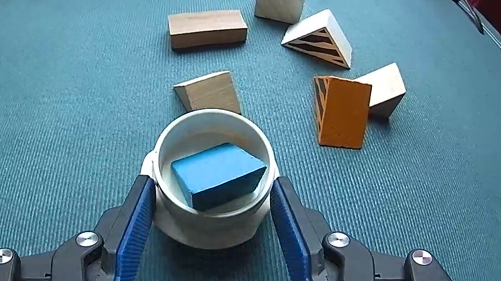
> Along whichever side is longest, how long is the plain wooden rectangular block at <208, 29>? [cm]
6.0 cm
> Now find how far the blue painted wooden block at <218, 174> is from the green woven cloth at <18, 116>. [cm]
15.0 cm
> which is deeper the blue painted wooden block at <218, 174> or the plain wooden wedge
The plain wooden wedge
> Which one's nearer, the white round plastic cup or the plain wooden rectangular block at <208, 29>?
The white round plastic cup
> how far between the plain wooden rectangular block at <208, 29> and the pale wooden block at <388, 87>
[cm]
13.7 cm
